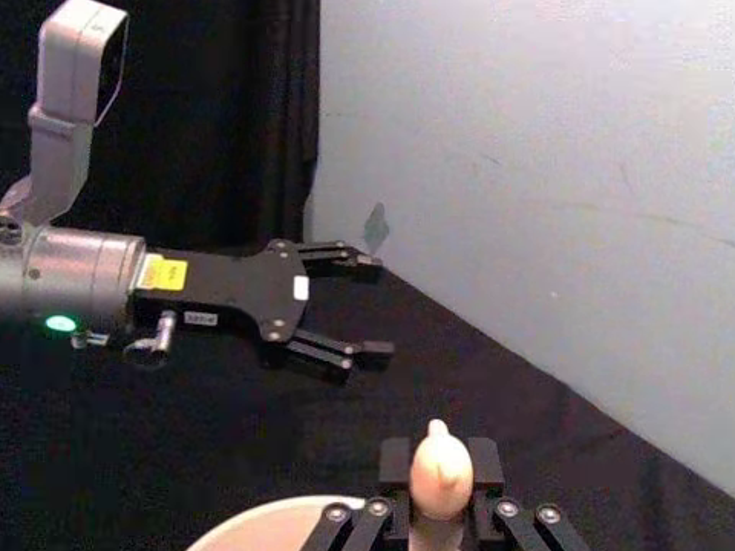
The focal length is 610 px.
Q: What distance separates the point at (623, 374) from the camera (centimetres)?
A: About 50.1 cm.
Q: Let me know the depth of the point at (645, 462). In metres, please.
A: About 0.442 m.
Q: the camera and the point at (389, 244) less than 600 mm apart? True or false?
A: False.
